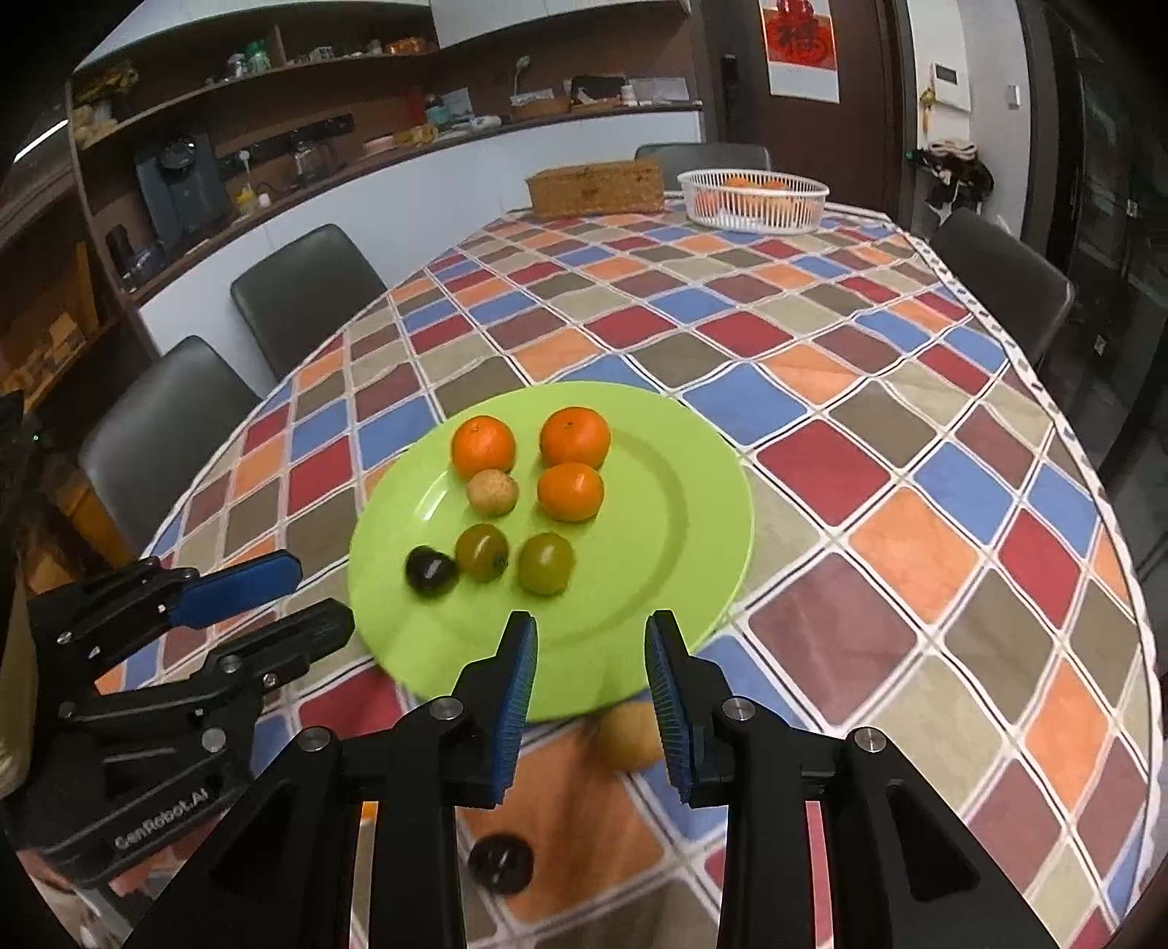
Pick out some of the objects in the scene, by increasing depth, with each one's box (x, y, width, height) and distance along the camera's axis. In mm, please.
dark purple fruit: [468, 834, 66, 61]; 115 mm
tan round fruit: [593, 701, 71, 71]; 144 mm
dark purple fruit: [405, 546, 54, 51]; 201 mm
green plate: [347, 382, 406, 339]; 217 mm
tan round fruit: [466, 469, 52, 48]; 230 mm
white plastic basket: [677, 169, 152, 65]; 526 mm
brown wicker basket: [526, 160, 138, 60]; 656 mm
dark gray chair: [231, 224, 156, 156]; 773 mm
dark gray chair: [634, 142, 138, 49]; 855 mm

